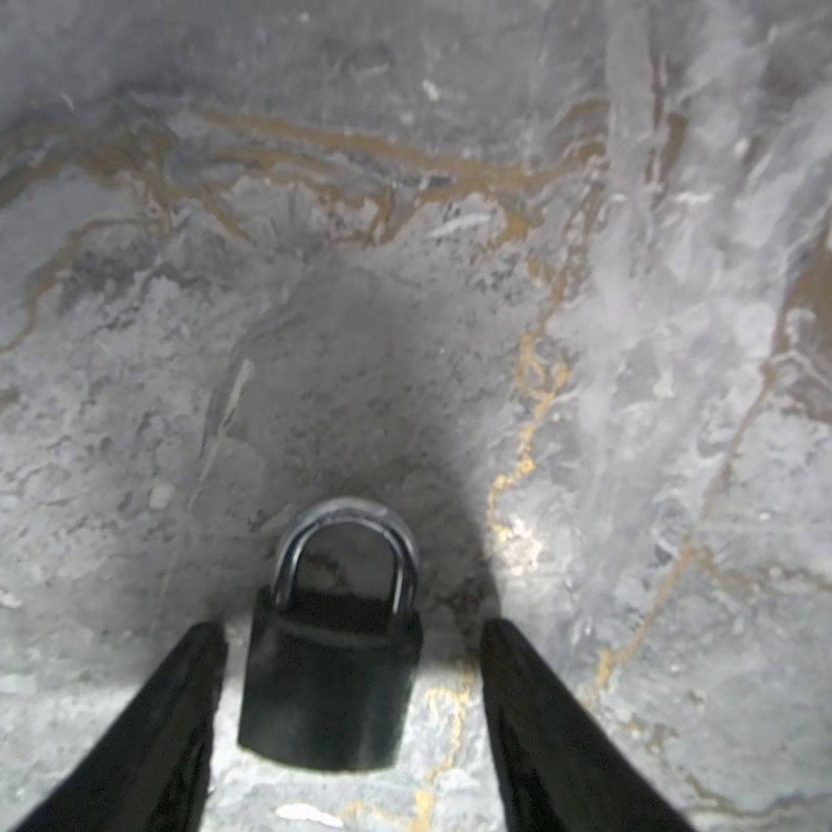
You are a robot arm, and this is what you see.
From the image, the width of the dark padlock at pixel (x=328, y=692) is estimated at 32 mm.
